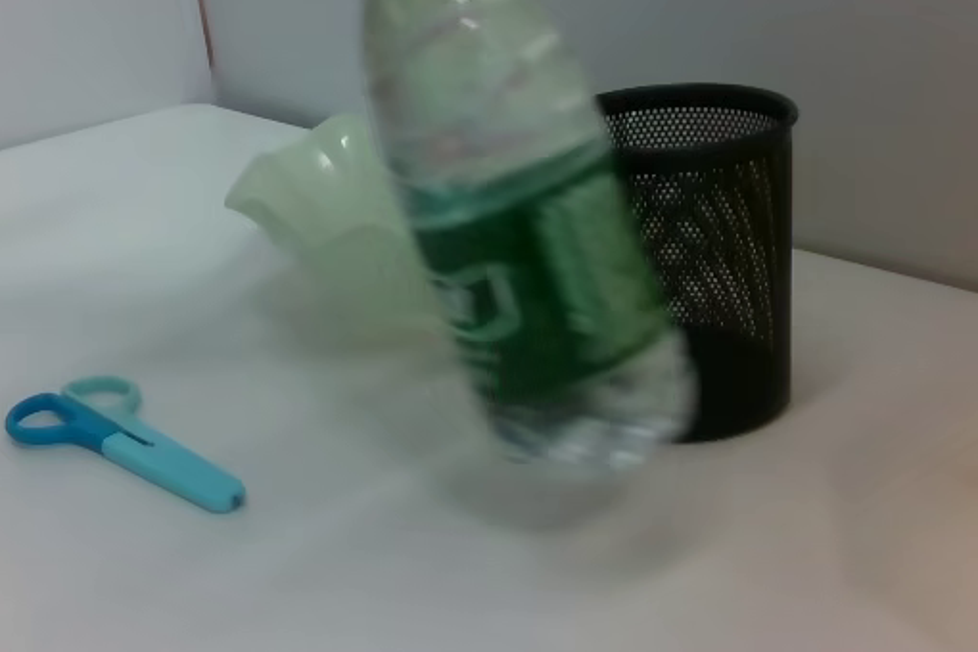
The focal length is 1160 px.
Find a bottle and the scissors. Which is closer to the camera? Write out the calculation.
Bottle: at (486, 116), depth ≈ 29.5 cm
Scissors: at (110, 430), depth ≈ 43.6 cm
Depths: 29.5 < 43.6
Closer: bottle
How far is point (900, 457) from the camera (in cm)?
37.6
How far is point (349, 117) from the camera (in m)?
0.611
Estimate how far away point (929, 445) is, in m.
0.381
